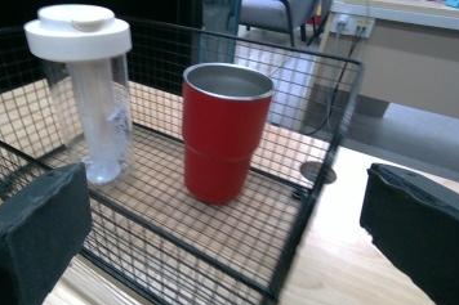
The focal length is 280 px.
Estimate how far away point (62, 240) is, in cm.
7.3
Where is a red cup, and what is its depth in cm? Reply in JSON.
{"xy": [239, 106], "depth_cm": 22.7}
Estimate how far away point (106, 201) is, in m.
0.182
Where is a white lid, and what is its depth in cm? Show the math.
Pixel: (78, 32)
Edge pixels: (26, 33), (129, 33)
Size in the image = 129 - 26 = 103 px
True size ≈ 8.0 cm
Distance from the camera = focal length * true size / size in the image = 280 * 8.0 / 103 = 21.7 cm
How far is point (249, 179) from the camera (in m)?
0.352
